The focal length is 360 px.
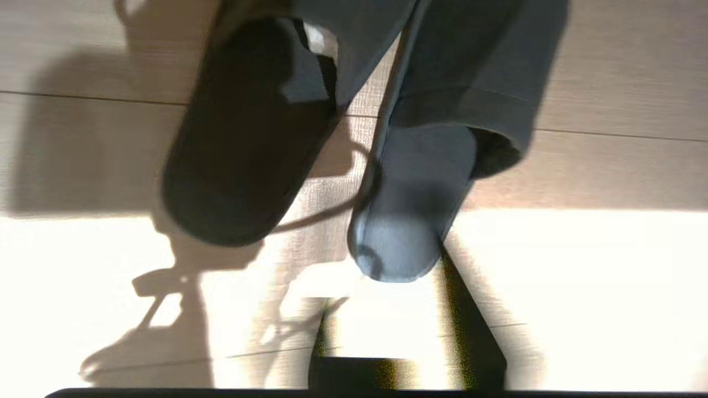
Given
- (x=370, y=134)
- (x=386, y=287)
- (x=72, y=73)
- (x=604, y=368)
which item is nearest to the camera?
(x=72, y=73)

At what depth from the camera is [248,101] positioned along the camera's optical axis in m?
0.225

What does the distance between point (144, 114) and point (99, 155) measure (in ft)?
0.121

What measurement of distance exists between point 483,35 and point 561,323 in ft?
1.071

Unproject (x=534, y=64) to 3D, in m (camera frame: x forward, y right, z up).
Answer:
(0.228, 0.116, 0.088)

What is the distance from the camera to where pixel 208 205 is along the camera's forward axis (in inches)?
9.15

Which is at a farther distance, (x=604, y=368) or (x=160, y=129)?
(x=604, y=368)

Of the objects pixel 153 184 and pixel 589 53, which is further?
pixel 589 53

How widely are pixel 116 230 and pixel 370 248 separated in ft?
0.572

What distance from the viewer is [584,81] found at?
0.302 m

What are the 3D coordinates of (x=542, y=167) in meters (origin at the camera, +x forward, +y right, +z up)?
(0.316, 0.168, 0.030)

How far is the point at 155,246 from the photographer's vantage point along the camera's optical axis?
0.792 feet

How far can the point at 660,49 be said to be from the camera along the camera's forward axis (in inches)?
12.39

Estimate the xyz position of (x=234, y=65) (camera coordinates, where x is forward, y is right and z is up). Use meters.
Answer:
(0.216, -0.073, 0.082)

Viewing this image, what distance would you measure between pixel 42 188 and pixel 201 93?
0.361 ft

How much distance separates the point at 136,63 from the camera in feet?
0.679

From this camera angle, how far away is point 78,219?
0.730ft

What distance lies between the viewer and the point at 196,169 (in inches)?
8.93

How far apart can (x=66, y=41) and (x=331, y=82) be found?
0.149 m

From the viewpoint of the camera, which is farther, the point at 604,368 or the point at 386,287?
the point at 604,368

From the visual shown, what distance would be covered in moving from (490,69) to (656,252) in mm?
346

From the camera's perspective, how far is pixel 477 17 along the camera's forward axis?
228mm

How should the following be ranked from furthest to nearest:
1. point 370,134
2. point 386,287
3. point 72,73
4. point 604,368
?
1. point 604,368
2. point 386,287
3. point 370,134
4. point 72,73
